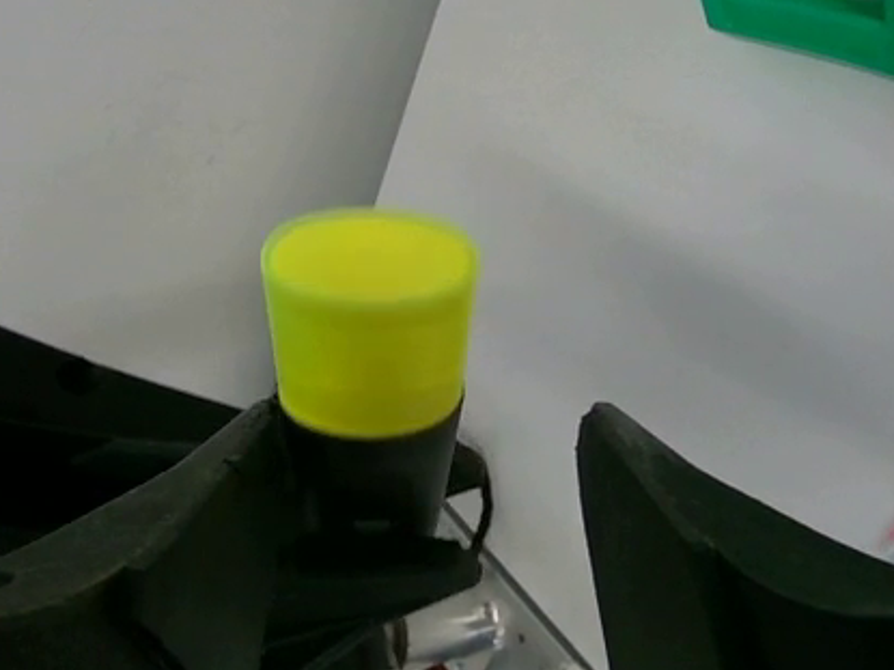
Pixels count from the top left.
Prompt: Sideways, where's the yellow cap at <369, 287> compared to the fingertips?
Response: left by 0.007 m

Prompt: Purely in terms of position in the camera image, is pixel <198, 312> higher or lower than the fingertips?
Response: higher

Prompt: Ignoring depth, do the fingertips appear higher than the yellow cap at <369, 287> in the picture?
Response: no

